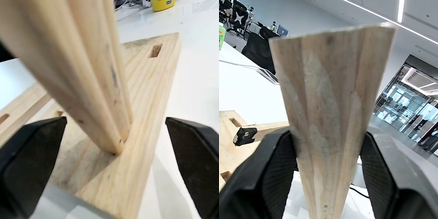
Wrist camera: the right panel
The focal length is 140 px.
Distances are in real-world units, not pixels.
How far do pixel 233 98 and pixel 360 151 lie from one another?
0.519 meters

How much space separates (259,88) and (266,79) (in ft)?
0.600

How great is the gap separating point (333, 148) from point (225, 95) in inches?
20.40

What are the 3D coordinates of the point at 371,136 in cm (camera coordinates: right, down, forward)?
(2.2, 1.4, 7.2)

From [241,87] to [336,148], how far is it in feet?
2.004

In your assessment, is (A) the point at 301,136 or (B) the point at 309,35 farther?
(A) the point at 301,136

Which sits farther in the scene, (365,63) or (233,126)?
(233,126)

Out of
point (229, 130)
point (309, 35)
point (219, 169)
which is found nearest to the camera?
point (309, 35)

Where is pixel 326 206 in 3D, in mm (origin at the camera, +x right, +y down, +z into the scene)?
(-2, 72, 97)

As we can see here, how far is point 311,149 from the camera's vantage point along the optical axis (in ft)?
0.250

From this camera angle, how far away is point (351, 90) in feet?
0.201

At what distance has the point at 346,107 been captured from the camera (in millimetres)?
64

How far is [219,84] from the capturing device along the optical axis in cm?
50.1

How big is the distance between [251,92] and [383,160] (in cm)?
61.6

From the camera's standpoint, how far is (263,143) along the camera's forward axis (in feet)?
0.217

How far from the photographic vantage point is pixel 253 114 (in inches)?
17.60

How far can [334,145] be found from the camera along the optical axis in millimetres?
73

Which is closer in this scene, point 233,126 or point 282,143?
point 282,143

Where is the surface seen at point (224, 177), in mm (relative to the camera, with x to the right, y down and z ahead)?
(-176, 115, 223)

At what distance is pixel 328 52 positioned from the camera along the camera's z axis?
5.4 centimetres

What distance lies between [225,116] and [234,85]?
27.2 cm

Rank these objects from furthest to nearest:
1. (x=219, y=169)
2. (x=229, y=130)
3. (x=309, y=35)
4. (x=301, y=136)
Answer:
(x=229, y=130) → (x=219, y=169) → (x=301, y=136) → (x=309, y=35)

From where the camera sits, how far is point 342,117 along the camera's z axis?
0.217ft
